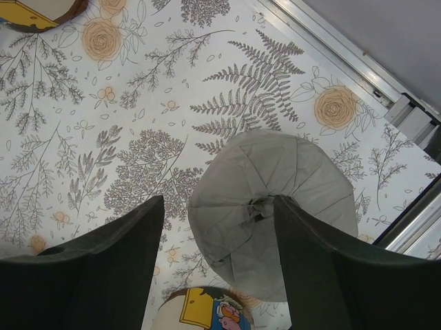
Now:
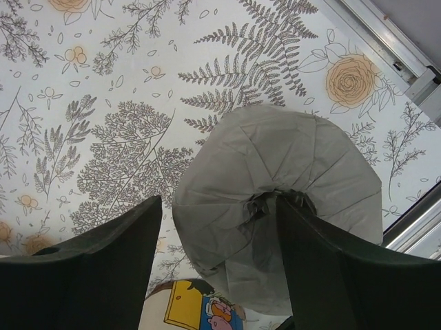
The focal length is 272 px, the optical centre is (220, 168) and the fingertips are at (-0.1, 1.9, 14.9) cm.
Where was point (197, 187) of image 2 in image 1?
[206, 194]
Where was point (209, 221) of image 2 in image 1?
[217, 221]
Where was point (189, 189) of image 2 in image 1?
[201, 196]
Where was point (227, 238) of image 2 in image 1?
[232, 235]
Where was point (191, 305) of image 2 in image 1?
[204, 308]
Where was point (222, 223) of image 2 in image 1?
[227, 222]
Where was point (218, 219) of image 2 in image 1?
[224, 219]
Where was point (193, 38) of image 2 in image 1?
[202, 77]
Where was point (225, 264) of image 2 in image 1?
[231, 256]
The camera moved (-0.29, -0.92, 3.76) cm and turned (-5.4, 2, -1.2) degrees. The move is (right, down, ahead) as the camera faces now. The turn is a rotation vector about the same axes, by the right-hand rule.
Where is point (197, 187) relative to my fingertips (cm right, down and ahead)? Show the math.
Match in image 1: (206, 194)
Lens distortion: small
Without the rotation = (206, 194) rotated by (5.4, -2, 1.2) degrees = (196, 168)
Shift in y = 168 - 187 = -19 px
Pixels from centre = 168 - 168 = 0 px
Depth = (focal length × move down - pixels from centre × move ahead) / shift = (272 × (-0.92) - 0 × 3.76) / (-19) = (-250.24 - 0) / (-19) = -250.24 / (-19) = 13.2 cm
Right of the camera = (x - centre x) × depth / focal length = (197 - 220) × 13.2 / 272 = -1.1 cm
Down from the camera = (y - centre y) × depth / focal length = (187 - 168) × 13.2 / 272 = 0.9 cm
Offset = (right, down, depth) - fingertips = (-1.1, 0.9, 13.2) - (-0.1, 1.9, 14.9) = (-1.0, -1.0, -1.7) cm
Between the fingers? no
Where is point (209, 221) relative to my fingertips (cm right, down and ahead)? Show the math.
Match in image 1: (217, 221)
Lens distortion: small
Without the rotation = (217, 221) rotated by (5.4, -2, 1.2) degrees = (207, 195)
Shift in y = 195 - 221 = -26 px
Pixels from centre = 195 - 168 = 27 px
Depth = (focal length × move down - pixels from centre × move ahead) / shift = (272 × (-0.92) - 27 × 3.76) / (-26) = (-250.24 - 101.52) / (-26) = -351.76 / (-26) = 13.5 cm
Right of the camera = (x - centre x) × depth / focal length = (209 - 220) × 13.5 / 272 = -0.5 cm
Down from the camera = (y - centre y) × depth / focal length = (221 - 168) × 13.5 / 272 = 2.6 cm
Offset = (right, down, depth) - fingertips = (-0.5, 2.6, 13.5) - (-0.1, 1.9, 14.9) = (-0.4, 0.7, -1.4) cm
Between the fingers? yes
